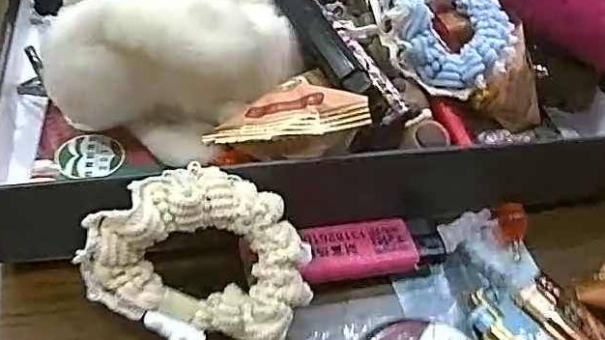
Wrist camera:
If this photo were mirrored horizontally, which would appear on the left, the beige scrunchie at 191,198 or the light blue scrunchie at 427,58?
the light blue scrunchie

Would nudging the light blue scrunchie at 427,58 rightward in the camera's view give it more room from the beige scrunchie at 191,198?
yes

